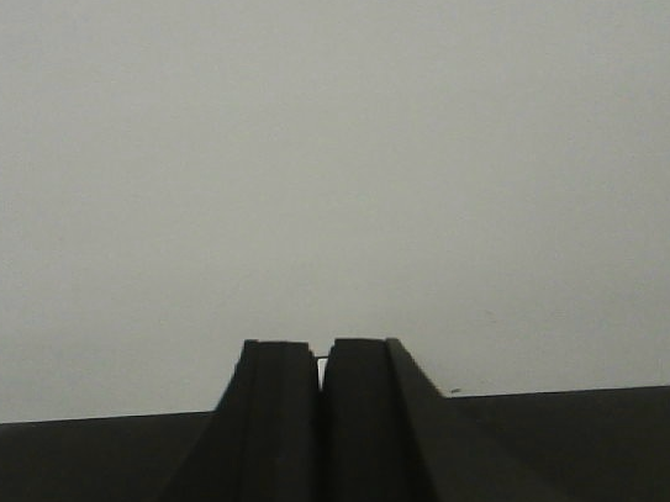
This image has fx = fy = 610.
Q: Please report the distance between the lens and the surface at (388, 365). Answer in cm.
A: About 10 cm.
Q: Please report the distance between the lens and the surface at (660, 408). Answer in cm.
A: About 75 cm.
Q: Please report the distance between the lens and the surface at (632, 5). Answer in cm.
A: About 66 cm.
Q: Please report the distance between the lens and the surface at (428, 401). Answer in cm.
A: About 9 cm.
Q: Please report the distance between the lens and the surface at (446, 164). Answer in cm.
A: About 70 cm.
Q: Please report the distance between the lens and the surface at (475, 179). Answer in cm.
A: About 71 cm.
